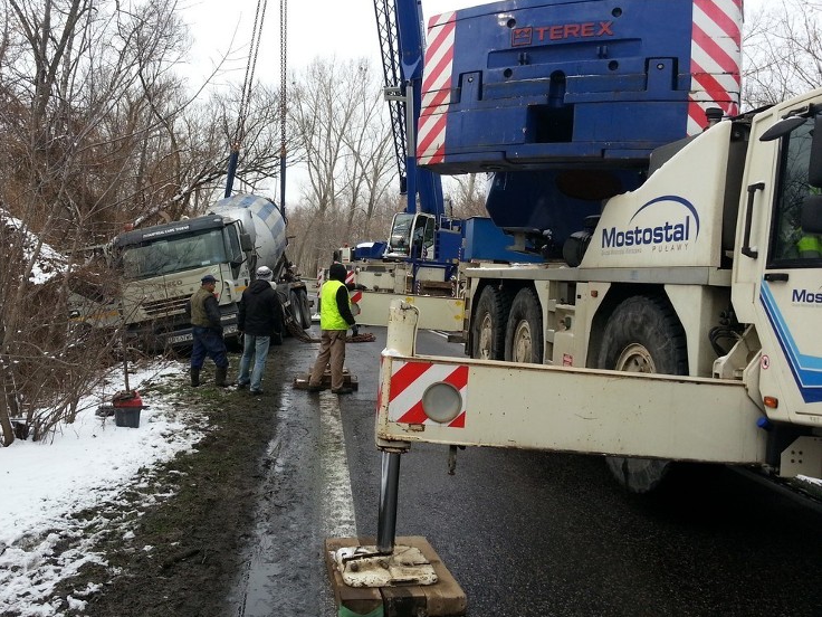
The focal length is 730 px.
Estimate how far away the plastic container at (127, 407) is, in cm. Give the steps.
Edge pixels: (129, 390), (129, 427)
True span ≈ 34.7 cm
Span in the image = 427 - 390 = 37 px
Distance = focal length * true span / span in the image = 730 * 34.7 / 37 = 684.6 cm
